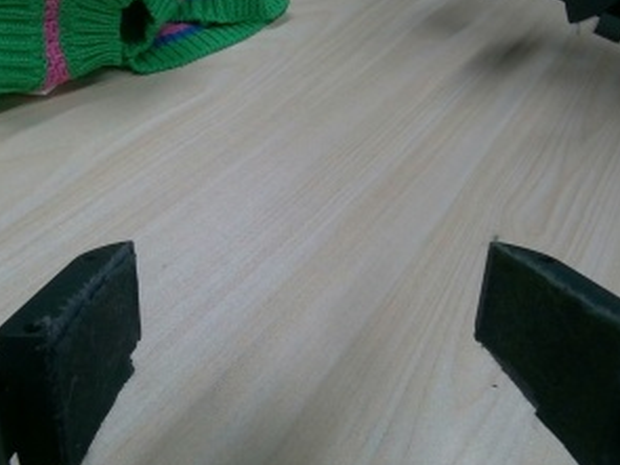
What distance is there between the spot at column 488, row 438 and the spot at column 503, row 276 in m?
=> about 0.080 m
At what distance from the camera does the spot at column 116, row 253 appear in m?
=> about 0.084 m
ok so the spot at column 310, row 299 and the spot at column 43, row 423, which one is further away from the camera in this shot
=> the spot at column 310, row 299
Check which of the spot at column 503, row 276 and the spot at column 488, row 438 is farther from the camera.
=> the spot at column 488, row 438
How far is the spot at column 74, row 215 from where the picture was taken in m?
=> about 0.156 m
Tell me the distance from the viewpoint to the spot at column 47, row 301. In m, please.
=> about 0.067 m
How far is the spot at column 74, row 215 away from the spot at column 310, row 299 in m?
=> about 0.089 m
